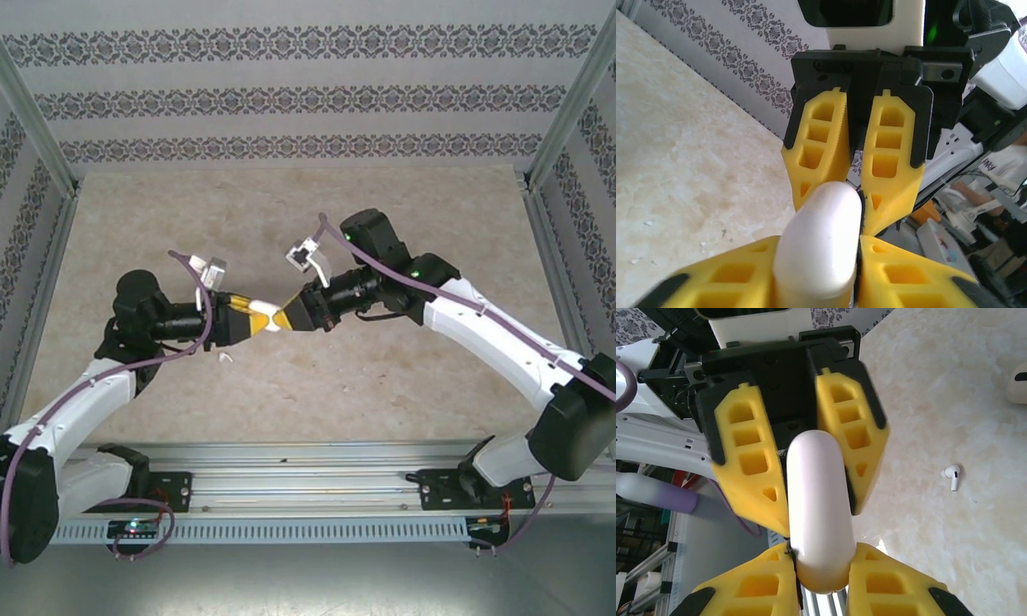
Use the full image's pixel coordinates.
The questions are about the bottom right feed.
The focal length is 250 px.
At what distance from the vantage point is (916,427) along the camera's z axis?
0.39m

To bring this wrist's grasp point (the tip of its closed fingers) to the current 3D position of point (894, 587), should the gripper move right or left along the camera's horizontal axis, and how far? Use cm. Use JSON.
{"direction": "right", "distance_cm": 2.0}

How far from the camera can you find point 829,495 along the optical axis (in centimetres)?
8.1

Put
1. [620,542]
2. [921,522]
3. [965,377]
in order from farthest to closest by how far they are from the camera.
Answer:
[620,542] > [965,377] > [921,522]

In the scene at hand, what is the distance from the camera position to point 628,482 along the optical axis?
2.101 feet

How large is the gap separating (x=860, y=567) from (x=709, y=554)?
63.8cm

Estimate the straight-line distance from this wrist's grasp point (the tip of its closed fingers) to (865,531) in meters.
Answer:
0.29

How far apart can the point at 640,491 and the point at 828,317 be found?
2.132 ft

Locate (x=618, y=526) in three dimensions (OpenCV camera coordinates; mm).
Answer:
(-2295, 700, 2827)

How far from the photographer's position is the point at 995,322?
373 mm

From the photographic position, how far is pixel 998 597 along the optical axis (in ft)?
0.82

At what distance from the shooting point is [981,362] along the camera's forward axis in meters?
0.36

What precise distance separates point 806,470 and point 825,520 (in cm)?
1.8

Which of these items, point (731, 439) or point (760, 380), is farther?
point (760, 380)

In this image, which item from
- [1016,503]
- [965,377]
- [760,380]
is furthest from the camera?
[965,377]

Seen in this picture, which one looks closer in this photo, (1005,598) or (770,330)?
(770,330)

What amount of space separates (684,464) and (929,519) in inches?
13.54

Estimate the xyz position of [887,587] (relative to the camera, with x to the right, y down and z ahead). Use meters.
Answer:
(0.019, 0.035, 0.071)

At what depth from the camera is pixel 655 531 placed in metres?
2.87

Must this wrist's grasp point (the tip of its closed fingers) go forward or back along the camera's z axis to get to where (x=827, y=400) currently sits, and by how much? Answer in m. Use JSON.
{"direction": "forward", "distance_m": 0.019}

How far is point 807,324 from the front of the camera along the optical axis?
138 mm

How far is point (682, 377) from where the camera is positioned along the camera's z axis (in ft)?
0.68

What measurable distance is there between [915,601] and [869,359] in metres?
0.54

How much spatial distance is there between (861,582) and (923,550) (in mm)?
283

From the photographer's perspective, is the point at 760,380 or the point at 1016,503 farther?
the point at 1016,503

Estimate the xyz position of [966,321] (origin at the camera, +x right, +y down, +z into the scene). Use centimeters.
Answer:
(23.6, -23.4, 40.6)

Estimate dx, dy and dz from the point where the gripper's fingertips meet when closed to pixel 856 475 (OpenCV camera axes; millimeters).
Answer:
(13, -31, 6)
